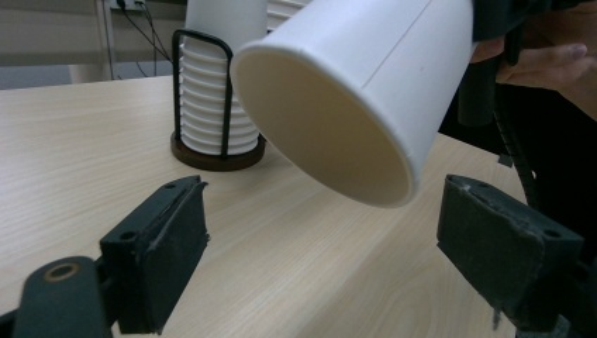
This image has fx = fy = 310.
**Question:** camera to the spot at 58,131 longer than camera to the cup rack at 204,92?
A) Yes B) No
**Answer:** A

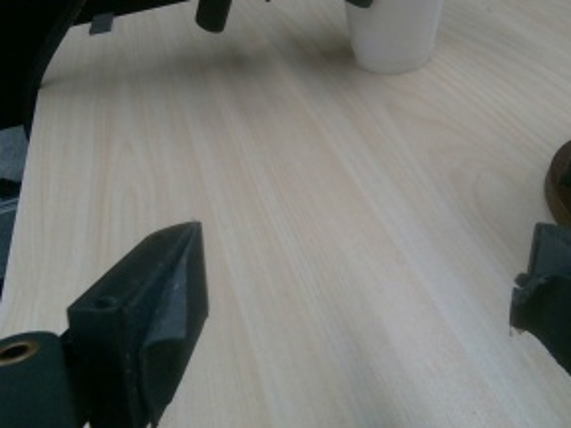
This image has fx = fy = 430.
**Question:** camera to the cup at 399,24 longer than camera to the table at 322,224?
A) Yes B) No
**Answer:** A

